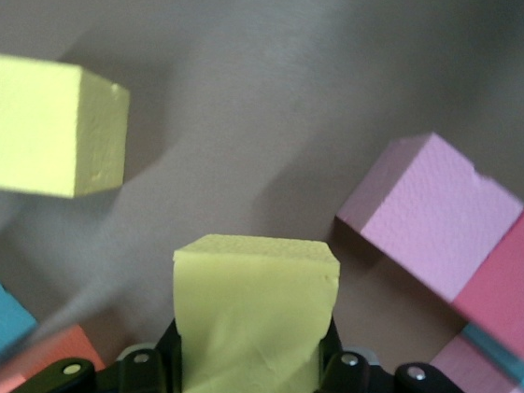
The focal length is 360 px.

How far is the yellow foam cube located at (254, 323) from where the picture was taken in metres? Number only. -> 0.126
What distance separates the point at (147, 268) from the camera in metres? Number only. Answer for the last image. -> 0.236
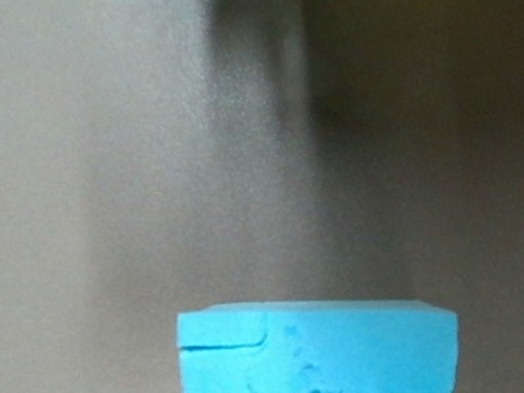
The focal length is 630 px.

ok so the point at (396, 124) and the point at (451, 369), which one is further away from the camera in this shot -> point at (396, 124)
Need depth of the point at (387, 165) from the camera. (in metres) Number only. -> 0.196
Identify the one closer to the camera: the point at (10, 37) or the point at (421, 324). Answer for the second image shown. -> point at (421, 324)
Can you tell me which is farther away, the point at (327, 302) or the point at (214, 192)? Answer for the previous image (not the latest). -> point at (214, 192)
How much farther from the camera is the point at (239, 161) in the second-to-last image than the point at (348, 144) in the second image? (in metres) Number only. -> 0.032
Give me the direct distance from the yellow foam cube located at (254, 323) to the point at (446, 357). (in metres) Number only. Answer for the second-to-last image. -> 0.178
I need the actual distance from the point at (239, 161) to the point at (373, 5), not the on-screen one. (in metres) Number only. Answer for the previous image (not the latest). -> 0.127
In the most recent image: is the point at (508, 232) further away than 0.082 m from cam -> yes
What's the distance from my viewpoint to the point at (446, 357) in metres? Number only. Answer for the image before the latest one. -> 0.235
